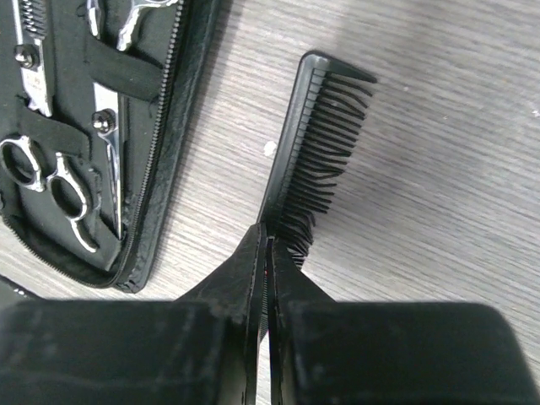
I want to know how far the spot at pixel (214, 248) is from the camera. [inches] Somewhere near 6.8 inches.
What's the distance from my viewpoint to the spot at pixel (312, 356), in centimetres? Estimated at 3.1 centimetres.
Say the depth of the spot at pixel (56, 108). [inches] About 6.3 inches from the camera.
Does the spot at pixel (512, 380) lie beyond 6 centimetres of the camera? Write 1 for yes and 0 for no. 0
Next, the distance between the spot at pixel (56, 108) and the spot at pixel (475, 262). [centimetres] Straight line: 18.0 centimetres.
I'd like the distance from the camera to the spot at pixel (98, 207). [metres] Around 0.181 metres.
